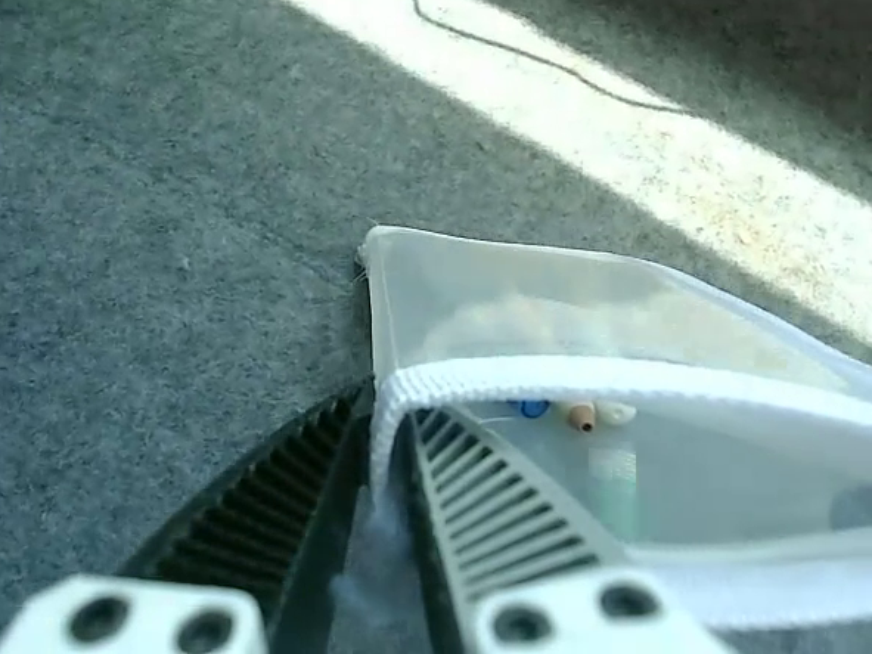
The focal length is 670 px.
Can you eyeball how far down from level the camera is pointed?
About 75°.

